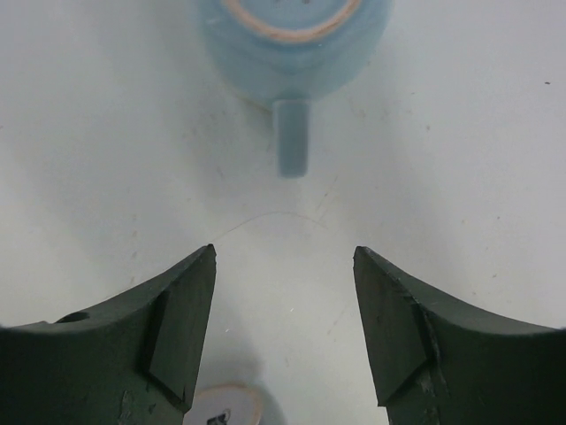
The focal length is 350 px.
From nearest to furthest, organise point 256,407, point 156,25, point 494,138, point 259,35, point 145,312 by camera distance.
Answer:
point 145,312, point 259,35, point 156,25, point 494,138, point 256,407

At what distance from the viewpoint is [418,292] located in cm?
9.3

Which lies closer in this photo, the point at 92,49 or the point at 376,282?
the point at 376,282

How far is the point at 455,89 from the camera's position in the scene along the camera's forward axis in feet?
0.687

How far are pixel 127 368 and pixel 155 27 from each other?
19.5 cm

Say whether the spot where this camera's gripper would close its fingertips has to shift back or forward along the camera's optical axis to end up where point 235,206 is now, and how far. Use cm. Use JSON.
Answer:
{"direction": "forward", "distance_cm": 7.6}

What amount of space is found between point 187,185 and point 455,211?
178 mm

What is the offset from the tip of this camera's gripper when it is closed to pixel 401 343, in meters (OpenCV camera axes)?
(0.030, 0.016, -0.062)

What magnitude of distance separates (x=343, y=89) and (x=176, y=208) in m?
0.129

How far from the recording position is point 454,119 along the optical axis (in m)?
0.214

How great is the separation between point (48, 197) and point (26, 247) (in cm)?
3.9

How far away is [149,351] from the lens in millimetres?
78

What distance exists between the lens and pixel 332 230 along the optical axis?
231 millimetres

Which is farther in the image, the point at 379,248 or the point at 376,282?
the point at 379,248

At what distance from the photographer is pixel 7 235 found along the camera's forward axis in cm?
22.8

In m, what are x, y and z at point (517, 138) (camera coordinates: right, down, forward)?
(0.147, -0.049, 0.218)

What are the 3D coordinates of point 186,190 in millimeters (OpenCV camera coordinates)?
(-65, -16, 222)

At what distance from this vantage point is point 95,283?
238mm

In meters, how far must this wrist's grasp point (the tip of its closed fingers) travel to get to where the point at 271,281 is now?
0.095

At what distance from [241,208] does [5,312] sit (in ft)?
0.609

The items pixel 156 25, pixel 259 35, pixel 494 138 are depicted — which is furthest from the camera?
pixel 494 138

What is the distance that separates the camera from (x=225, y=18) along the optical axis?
0.329 ft

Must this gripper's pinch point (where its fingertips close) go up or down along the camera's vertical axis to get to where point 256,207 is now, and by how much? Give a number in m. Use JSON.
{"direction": "up", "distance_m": 0.022}

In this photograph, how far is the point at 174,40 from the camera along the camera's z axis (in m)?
0.199

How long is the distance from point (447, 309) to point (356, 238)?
0.153 m

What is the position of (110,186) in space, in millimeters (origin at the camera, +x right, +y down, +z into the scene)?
(-113, -18, 221)

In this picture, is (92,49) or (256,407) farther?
(256,407)
